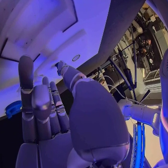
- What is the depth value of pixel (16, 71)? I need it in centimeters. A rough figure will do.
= 7
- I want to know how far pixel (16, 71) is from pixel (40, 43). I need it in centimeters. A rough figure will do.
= 6
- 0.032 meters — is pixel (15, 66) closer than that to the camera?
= no
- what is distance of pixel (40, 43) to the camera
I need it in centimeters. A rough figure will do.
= 6
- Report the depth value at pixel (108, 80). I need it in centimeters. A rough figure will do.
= 151
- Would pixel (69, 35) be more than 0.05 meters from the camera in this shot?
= yes
